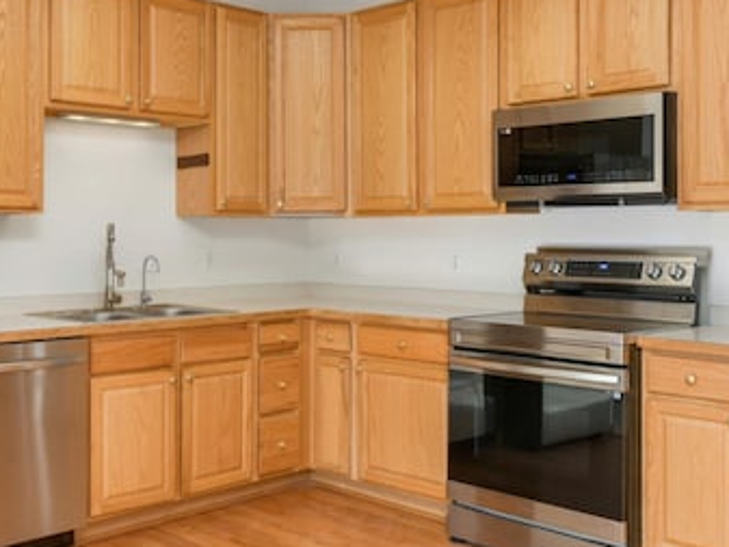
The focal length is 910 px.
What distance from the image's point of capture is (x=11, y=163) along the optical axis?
11.6 ft

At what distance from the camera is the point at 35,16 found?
11.8ft

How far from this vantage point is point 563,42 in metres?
3.85

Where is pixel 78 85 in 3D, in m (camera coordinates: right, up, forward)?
(-1.23, 0.81, 3.77)

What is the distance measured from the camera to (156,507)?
385 cm

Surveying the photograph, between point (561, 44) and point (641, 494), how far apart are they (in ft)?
5.93

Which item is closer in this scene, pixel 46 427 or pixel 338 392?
pixel 46 427

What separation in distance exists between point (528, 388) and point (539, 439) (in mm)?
196

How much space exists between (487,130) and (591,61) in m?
0.55

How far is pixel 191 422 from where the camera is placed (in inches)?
154

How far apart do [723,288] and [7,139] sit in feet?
9.57

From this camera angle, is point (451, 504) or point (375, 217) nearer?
point (451, 504)

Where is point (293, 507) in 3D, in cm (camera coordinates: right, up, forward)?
(-33, -107, 420)

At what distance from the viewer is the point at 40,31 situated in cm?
361

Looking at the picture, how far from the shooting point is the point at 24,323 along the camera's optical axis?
345 cm

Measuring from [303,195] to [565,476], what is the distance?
193cm

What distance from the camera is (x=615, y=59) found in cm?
370

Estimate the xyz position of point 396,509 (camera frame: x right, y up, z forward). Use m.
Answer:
(0.14, -1.07, 4.20)

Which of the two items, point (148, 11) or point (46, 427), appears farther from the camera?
point (148, 11)

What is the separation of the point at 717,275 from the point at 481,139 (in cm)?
112

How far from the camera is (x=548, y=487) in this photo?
11.6 ft
